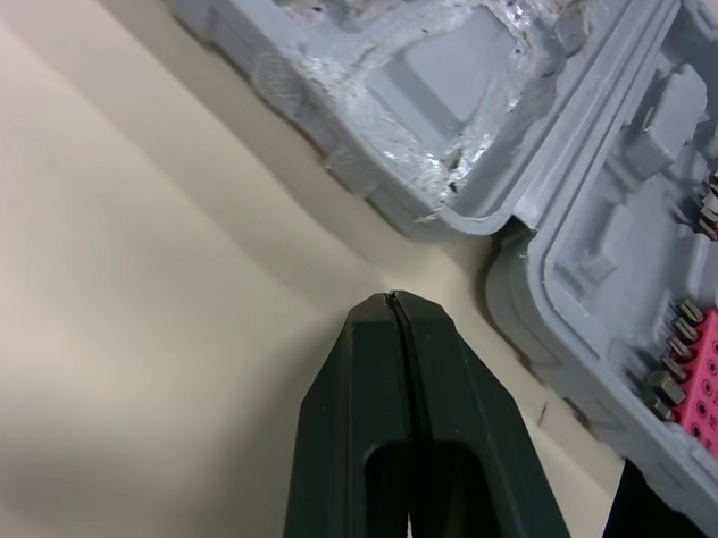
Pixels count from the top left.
Which is at a greater distance from the camera, pixel [518, 362] or pixel [122, 509]?
pixel [518, 362]

Please tell me the depth of pixel [120, 184] as seen from the camera. Report lengths in centimeters. No need to be exact. Leave out the unit.
9

how far pixel [543, 386] from pixel [247, 438]
Report lengths in centimeters. No need to be exact. Leave out the unit.
8

